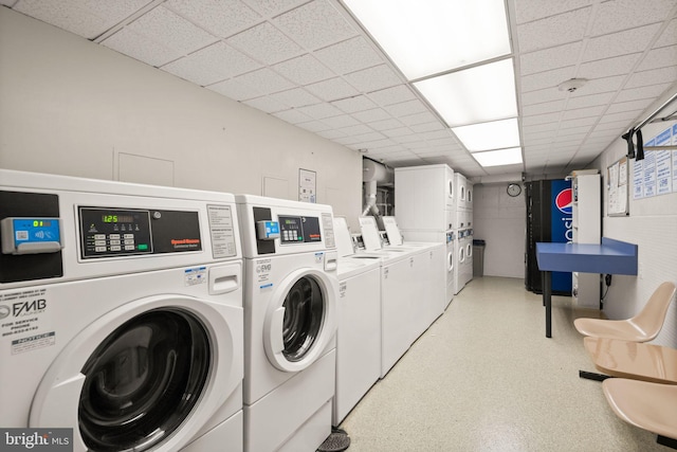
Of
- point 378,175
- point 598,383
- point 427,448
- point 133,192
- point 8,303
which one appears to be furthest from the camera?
point 378,175

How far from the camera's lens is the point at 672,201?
2.14 m

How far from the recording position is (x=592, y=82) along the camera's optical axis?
2.10 metres

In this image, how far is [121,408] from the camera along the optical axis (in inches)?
37.0

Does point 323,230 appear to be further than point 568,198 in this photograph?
No

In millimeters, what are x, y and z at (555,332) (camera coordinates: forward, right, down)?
(3428, 2421, 1190)

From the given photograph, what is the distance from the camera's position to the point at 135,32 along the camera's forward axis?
1569 millimetres

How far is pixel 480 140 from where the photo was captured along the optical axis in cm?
368

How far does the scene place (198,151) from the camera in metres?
2.22

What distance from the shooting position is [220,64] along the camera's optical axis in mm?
1890

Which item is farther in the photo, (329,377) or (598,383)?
(598,383)

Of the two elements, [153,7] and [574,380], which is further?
[574,380]

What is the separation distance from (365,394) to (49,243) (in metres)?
2.14

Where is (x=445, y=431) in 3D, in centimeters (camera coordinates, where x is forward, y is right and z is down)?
(187, 65, 125)

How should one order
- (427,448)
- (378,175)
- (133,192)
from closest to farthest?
(133,192)
(427,448)
(378,175)

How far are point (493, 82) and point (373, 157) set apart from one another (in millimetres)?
2494

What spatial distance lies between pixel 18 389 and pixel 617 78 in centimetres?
321

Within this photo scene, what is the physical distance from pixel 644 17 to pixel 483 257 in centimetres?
606

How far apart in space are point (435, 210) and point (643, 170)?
91.3 inches

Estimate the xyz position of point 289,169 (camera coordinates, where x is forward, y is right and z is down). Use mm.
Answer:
(3029, -484, -552)

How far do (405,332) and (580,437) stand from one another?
1.41 meters

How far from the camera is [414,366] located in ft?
8.88

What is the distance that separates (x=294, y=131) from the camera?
3.10 metres
